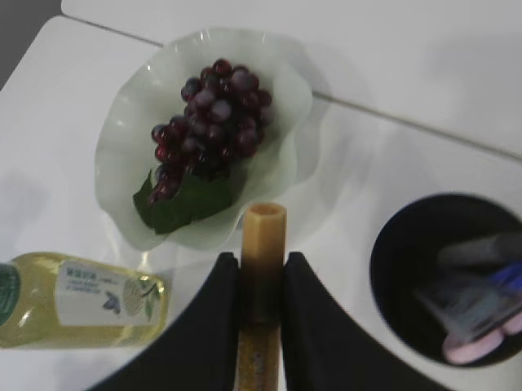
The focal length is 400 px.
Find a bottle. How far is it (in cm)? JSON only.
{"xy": [62, 300], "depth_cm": 26.7}
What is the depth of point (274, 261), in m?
0.106
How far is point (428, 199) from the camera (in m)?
0.222
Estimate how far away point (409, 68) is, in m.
0.362
